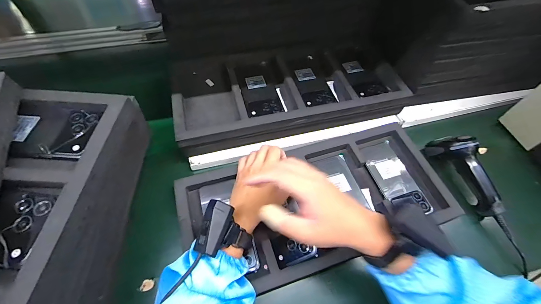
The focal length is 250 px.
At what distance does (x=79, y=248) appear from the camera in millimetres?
276

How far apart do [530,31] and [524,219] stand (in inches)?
15.78

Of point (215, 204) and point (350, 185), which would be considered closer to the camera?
point (215, 204)

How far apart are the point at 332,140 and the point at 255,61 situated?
0.25 meters

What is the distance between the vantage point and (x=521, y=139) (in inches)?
19.73

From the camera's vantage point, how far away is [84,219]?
0.28 m

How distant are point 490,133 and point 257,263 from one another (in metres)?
0.58

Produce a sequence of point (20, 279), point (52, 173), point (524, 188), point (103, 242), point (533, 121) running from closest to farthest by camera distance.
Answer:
point (20, 279) < point (52, 173) < point (103, 242) < point (533, 121) < point (524, 188)

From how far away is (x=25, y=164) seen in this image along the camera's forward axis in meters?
0.29

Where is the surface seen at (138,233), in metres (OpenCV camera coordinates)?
(-0.228, 0.140, 0.427)

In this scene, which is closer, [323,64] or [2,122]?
[2,122]

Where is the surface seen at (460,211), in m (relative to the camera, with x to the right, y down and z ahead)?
(0.335, 0.104, 0.437)

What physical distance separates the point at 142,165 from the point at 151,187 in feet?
0.15

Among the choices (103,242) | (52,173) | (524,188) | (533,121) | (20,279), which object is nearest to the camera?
(20,279)

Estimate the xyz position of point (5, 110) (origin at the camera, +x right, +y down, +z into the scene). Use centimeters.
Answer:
(-32.1, -5.1, 30.1)

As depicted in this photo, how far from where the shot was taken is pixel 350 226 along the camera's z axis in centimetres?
27.2

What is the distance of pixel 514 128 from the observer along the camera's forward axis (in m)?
0.51

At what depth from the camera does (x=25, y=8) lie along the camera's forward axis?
0.97 meters

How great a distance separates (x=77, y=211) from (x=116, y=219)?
0.380 ft

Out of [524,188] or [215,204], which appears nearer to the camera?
[215,204]

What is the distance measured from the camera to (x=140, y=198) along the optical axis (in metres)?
0.45

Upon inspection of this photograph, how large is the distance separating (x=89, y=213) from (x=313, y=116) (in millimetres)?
383

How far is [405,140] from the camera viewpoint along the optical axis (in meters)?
0.52
